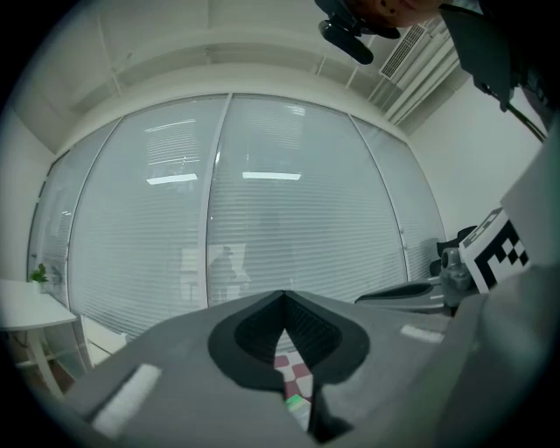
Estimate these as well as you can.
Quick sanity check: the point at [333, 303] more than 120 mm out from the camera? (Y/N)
N

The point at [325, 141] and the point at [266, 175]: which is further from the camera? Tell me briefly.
The point at [325, 141] is the more distant one.

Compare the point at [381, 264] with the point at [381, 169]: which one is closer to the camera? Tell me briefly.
The point at [381, 264] is closer to the camera.

